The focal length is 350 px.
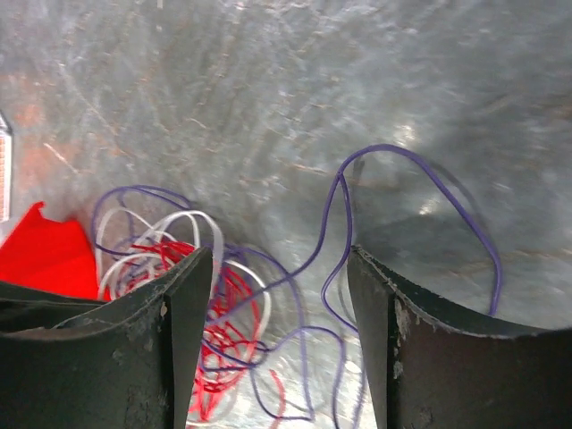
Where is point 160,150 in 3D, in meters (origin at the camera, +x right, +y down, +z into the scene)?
(-0.077, -0.040, 0.217)

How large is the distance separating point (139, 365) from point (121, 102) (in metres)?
0.205

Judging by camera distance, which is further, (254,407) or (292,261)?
(254,407)

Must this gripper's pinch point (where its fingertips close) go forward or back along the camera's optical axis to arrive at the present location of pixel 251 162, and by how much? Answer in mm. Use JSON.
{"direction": "forward", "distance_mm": 23}

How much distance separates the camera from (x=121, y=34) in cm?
20.6

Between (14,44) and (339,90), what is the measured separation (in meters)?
0.328

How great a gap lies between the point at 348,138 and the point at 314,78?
0.091 feet

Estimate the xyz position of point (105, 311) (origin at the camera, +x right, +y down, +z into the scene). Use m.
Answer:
(-0.044, 0.024, 0.085)

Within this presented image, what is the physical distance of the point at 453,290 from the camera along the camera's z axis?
0.129 metres

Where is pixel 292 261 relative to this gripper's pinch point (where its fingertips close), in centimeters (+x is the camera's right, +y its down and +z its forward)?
(0.6, 0.5, 2.7)

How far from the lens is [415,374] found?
7.3 cm

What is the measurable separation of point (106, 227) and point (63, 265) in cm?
6.1

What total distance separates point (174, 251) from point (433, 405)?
0.614 ft

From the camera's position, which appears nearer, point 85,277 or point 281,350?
point 281,350

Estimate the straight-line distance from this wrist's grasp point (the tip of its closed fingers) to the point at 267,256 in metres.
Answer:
0.038

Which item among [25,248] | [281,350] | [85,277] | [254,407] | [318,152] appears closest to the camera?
[318,152]

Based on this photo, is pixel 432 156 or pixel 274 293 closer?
pixel 432 156

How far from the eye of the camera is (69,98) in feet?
0.896

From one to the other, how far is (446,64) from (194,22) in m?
0.121

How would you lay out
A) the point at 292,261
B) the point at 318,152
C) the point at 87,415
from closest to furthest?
the point at 87,415, the point at 318,152, the point at 292,261

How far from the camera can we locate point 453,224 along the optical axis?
12.2cm

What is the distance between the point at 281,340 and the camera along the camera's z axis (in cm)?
20.1

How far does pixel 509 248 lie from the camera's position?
113 millimetres

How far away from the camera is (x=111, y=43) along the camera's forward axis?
0.707 ft

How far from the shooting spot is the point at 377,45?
12.0 centimetres

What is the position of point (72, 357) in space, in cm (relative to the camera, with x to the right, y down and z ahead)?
(-3.0, 2.0, 4.9)

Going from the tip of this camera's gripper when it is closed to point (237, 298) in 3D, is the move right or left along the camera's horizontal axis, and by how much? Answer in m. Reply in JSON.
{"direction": "left", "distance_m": 0.026}
